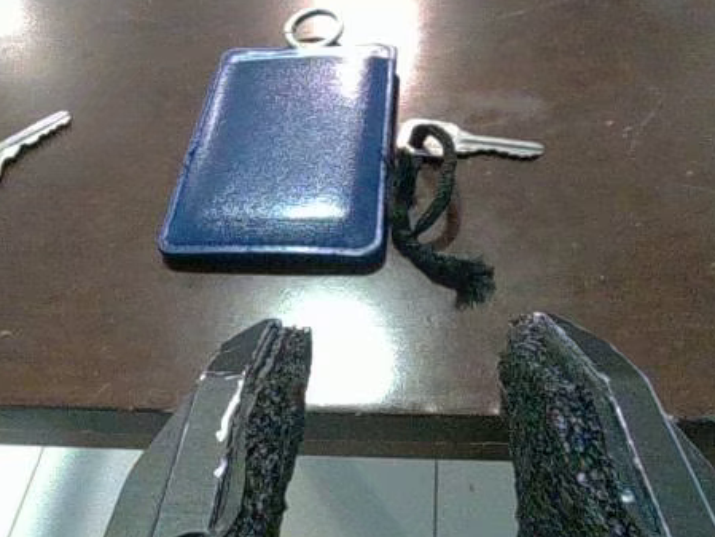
The blue leatherette card pouch at (282, 182) has a width of 7.0 cm.
